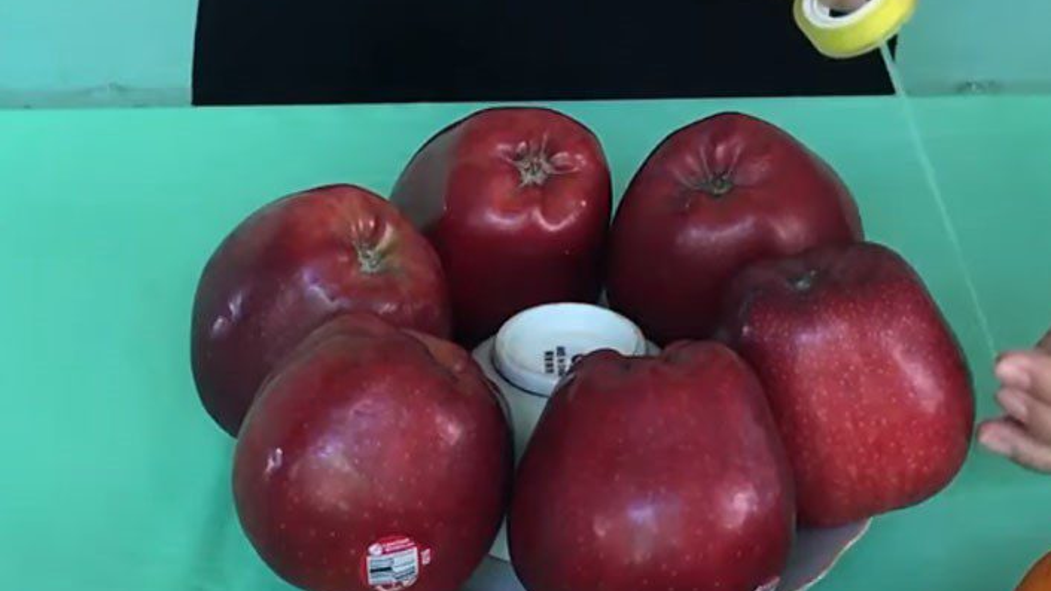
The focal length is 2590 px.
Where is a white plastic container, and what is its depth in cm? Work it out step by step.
Pixel: (547, 359)
Endpoints: (493, 553), (591, 305)
Apparent size = sqrt((591 - 493)^2 + (553 - 305)^2) = 267 px
Real size ≈ 8.8 cm
Distance from the camera = focal length * real size / apparent size = 2590 * 8.8 / 267 = 85.4 cm
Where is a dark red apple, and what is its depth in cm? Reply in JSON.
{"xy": [652, 494], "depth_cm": 76.1}
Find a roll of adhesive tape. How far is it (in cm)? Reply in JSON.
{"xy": [867, 15], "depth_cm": 82.0}
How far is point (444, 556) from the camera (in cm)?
77.9
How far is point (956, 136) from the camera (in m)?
1.06
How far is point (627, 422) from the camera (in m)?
0.77
